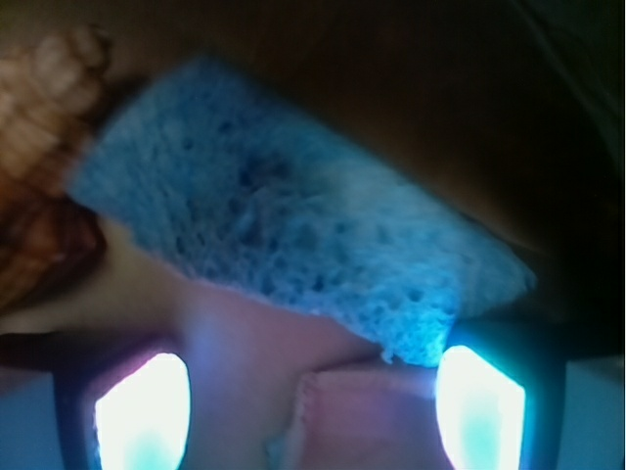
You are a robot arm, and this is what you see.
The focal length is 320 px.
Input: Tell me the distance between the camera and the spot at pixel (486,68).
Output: About 0.074 m
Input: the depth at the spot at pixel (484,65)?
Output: About 0.074 m
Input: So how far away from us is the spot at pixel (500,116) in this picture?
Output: About 0.076 m
